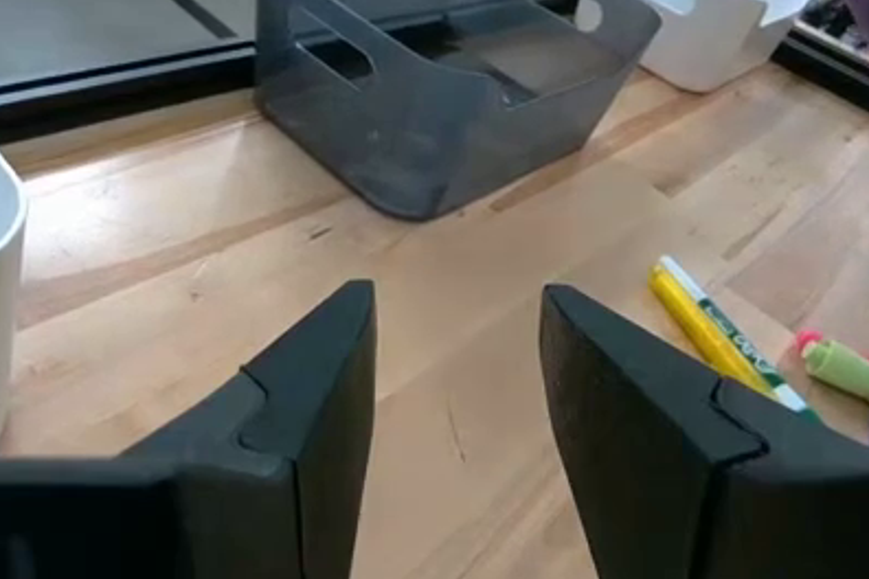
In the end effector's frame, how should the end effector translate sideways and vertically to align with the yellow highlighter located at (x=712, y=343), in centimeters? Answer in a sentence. Aligning the claw with the yellow highlighter located at (x=712, y=343) in gripper coordinates takes 12 cm to the right and 11 cm down.
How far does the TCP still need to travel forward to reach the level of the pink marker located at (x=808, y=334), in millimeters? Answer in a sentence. Measured along the approach axis, the fingertips are short of the pink marker located at (x=808, y=334) by 191 mm.
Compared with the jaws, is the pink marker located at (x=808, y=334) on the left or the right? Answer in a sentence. Relative to the end effector, the pink marker located at (x=808, y=334) falls on the right.
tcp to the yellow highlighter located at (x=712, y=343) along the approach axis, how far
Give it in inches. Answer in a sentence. The approach-axis offset between the TCP and the yellow highlighter located at (x=712, y=343) is 7 in.
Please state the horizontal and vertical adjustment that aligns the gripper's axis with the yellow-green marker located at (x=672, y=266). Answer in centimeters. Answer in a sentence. The in-plane displacement from the gripper axis to the yellow-green marker located at (x=672, y=266) amounts to 11 cm to the right and 9 cm down.
